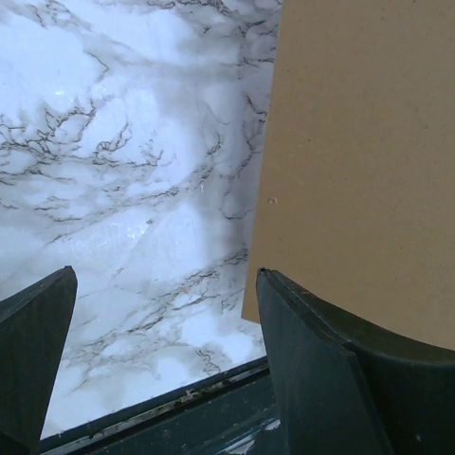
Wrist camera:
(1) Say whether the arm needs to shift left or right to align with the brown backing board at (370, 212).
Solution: right
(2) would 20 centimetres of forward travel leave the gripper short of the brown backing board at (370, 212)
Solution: no
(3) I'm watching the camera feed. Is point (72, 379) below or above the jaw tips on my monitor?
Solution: below
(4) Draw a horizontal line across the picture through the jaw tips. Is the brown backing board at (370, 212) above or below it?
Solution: above
